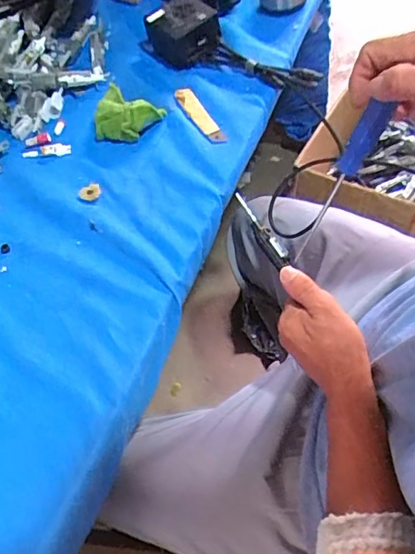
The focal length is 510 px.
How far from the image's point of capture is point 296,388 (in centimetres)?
51.3

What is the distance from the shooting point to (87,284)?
1.784 feet

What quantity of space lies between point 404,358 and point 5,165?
0.523 metres

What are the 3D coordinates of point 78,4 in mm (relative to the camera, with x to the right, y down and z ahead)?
(-195, -413, 795)

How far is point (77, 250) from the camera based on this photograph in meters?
0.568

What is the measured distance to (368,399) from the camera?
0.407 meters

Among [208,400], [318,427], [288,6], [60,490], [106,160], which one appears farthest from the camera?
[208,400]

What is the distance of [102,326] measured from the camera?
51.6 centimetres

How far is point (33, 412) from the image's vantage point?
1.572 feet

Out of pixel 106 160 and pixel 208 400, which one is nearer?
pixel 106 160

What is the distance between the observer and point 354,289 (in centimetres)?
57.2

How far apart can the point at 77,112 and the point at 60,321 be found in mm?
303

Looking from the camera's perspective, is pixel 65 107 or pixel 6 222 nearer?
pixel 6 222

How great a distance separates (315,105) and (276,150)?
14.5 centimetres

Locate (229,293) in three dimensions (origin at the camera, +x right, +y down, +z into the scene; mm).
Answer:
(53, 40, 1234)

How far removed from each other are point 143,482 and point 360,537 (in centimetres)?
26.5

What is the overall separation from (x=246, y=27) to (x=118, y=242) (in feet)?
1.248

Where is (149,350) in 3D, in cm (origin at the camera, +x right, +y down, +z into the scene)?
(-5.7, 7.3, 49.8)

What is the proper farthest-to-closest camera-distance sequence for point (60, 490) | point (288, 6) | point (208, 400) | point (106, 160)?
1. point (208, 400)
2. point (288, 6)
3. point (106, 160)
4. point (60, 490)

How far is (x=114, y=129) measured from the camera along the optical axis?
632mm

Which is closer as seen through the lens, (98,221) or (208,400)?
(98,221)

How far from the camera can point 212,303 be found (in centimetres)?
121.3

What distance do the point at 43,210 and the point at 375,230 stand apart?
1.315 ft
